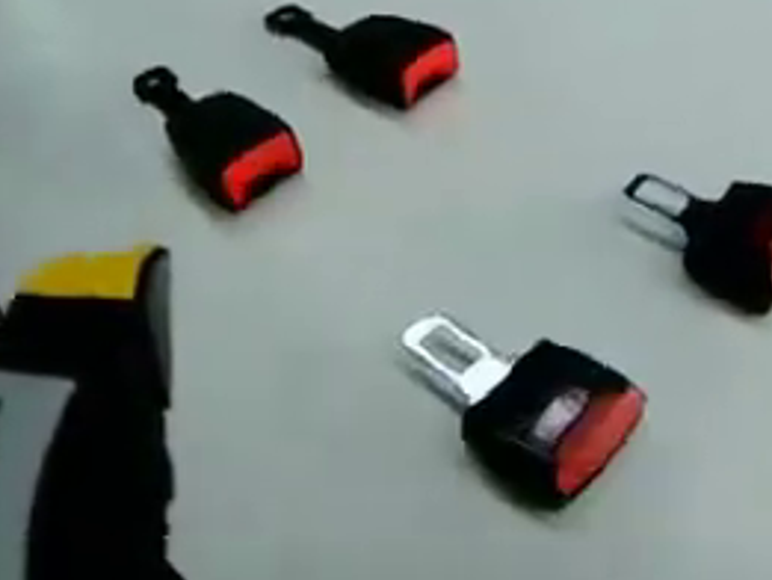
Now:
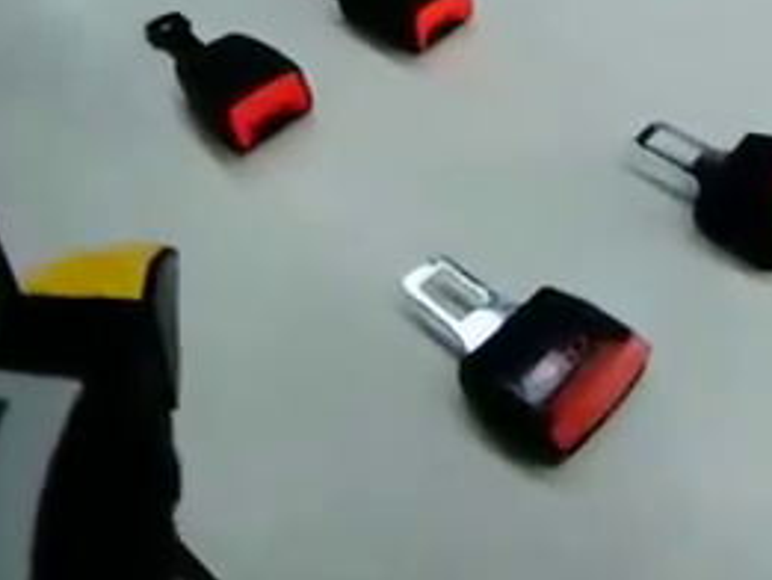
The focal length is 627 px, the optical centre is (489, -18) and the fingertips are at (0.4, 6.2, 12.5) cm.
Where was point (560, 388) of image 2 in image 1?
[563, 437]
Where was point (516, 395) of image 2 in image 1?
[519, 444]
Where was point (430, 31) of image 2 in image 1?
[417, 86]
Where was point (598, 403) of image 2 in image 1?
[598, 451]
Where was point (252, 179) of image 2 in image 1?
[245, 236]
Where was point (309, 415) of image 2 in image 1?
[312, 465]
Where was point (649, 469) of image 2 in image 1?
[648, 511]
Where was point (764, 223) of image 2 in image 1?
[752, 270]
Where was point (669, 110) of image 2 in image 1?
[656, 163]
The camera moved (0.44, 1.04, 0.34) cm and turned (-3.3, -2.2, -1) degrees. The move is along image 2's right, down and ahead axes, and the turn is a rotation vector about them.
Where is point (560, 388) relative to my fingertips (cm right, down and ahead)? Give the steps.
Same point in image 1: (563, 437)
Lens distortion: too large to triangulate
Depth ≈ 15.7 cm
Right of the camera ≈ 2.1 cm
Down from the camera ≈ 12.0 cm
Offset = (right, down, depth) - fingertips = (2.1, 12.0, 15.7) - (0.4, 6.2, 12.5) = (1.7, 5.8, 3.2) cm
Would the fingertips close on that exact spot? no
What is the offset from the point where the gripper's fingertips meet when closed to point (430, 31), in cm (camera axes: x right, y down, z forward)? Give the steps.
Same point in image 1: (417, 86)
Lens distortion: too large to triangulate
Depth ≈ 34.4 cm
Right of the camera = (x - centre x) × depth / focal length = (430 - 489) × 34.4 / 627 = -3.2 cm
Down from the camera = (y - centre y) × depth / focal length = (31 - (-18)) × 34.4 / 627 = 2.7 cm
Offset = (right, down, depth) - fingertips = (-3.2, 2.7, 34.4) - (0.4, 6.2, 12.5) = (-3.6, -3.5, 21.9) cm
Would the fingertips close on that exact spot? no
